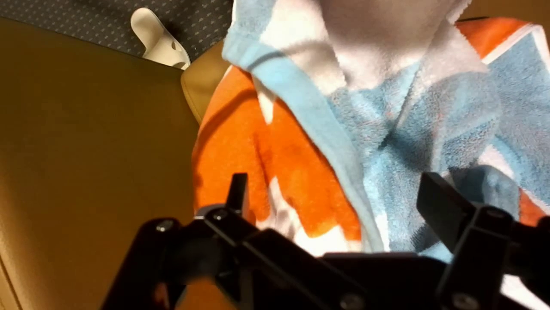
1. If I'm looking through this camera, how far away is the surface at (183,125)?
The depth is 38 centimetres.
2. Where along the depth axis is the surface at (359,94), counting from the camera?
That's 22 centimetres.
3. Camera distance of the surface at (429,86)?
Somewhere near 21 centimetres.
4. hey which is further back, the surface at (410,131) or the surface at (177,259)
The surface at (410,131), it's more distant.
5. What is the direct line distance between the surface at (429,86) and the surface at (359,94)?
Best guess: 5 centimetres.
